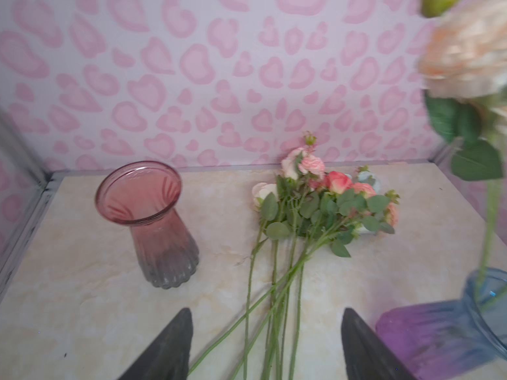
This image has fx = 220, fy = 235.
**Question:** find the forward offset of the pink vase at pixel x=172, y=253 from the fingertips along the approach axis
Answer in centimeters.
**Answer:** 21.5 centimetres

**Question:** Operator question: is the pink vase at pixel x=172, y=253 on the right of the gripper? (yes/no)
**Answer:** No

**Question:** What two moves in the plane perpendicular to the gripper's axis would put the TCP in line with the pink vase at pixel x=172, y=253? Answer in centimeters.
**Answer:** 14.5 centimetres to the left, then 14.7 centimetres down

